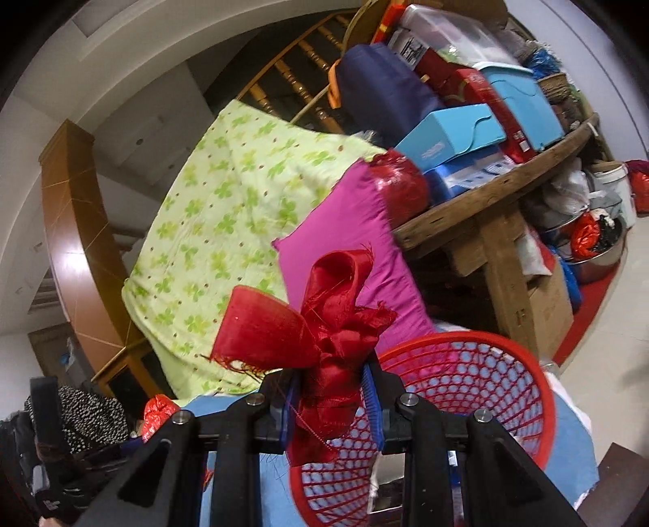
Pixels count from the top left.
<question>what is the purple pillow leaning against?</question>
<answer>it's leaning against the pale green fabric with the leafy print.</answer>
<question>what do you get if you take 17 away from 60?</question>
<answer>43</answer>
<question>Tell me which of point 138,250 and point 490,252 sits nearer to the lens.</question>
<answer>Point 490,252.</answer>
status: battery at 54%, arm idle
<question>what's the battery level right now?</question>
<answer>54%</answer>
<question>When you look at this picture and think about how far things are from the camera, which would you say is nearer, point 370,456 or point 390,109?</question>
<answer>Point 370,456.</answer>
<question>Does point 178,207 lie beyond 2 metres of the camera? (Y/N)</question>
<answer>N.</answer>
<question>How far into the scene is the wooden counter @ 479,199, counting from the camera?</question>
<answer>About 0.405 metres.</answer>
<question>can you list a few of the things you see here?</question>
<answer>a pillow, a basket, a red ribbon bow, storage boxes, a wooden table and patterned fabric</answer>
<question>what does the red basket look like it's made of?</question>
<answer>it looks like it's made of plastic.</answer>
